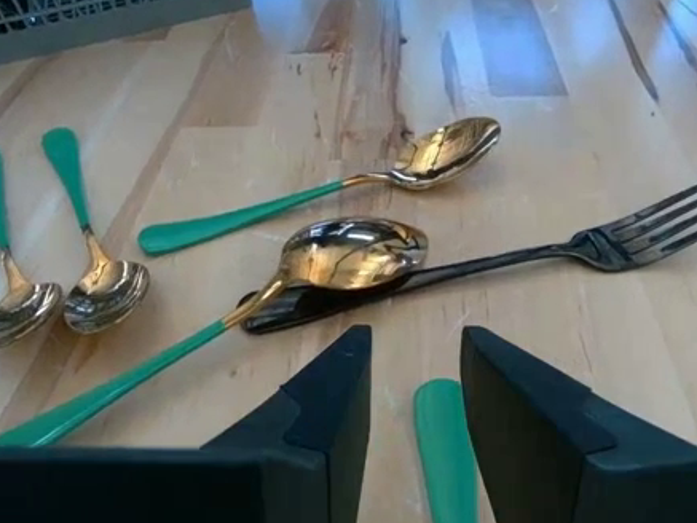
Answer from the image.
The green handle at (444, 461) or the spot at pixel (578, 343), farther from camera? spot at pixel (578, 343)
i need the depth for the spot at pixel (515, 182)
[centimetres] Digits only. 24.5
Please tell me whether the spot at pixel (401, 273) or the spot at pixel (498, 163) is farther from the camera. spot at pixel (498, 163)
